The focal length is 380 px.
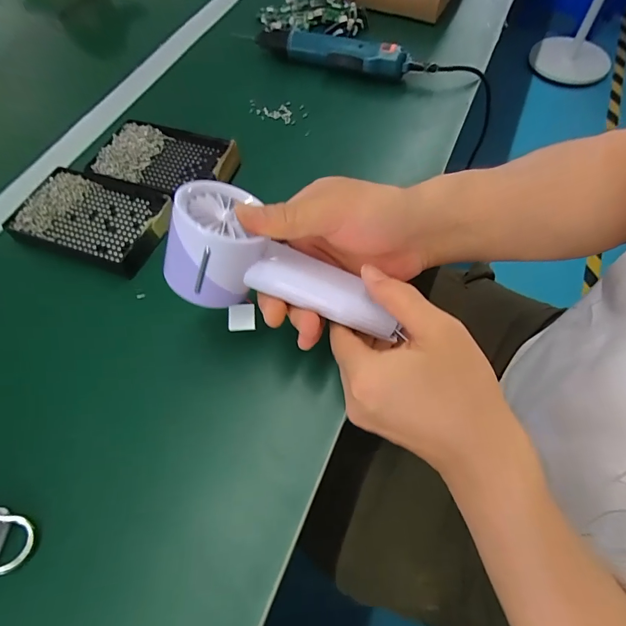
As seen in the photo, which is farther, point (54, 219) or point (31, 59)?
point (31, 59)

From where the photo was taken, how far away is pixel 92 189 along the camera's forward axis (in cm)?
40.2

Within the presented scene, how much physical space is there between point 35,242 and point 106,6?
1.299 meters

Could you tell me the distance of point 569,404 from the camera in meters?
0.304

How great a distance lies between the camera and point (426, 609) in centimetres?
36.0

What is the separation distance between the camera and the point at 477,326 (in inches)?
18.50

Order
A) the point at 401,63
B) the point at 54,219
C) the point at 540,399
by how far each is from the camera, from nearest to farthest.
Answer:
1. the point at 540,399
2. the point at 54,219
3. the point at 401,63

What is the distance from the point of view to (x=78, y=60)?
1.387 metres

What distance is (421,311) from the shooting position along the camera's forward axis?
0.759 ft

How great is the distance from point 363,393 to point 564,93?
7.183 feet

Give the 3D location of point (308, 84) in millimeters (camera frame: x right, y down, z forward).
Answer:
(-5, -296, 506)

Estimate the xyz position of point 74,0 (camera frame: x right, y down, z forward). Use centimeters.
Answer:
(-70.2, -92.0, 117.0)

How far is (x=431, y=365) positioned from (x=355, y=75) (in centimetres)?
42.4

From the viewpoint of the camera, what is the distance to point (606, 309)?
1.091 feet

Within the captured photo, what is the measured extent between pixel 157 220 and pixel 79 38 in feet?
4.592

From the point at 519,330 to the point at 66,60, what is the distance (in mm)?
1680

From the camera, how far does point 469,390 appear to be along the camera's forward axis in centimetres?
21.9

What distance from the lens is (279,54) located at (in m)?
0.527

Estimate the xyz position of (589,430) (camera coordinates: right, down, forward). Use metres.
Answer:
(0.212, 0.090, 0.288)

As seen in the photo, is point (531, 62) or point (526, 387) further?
point (531, 62)

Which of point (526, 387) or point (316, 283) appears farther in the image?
point (526, 387)

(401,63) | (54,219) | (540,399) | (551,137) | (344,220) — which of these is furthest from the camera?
(551,137)

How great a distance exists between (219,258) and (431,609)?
38.2 centimetres
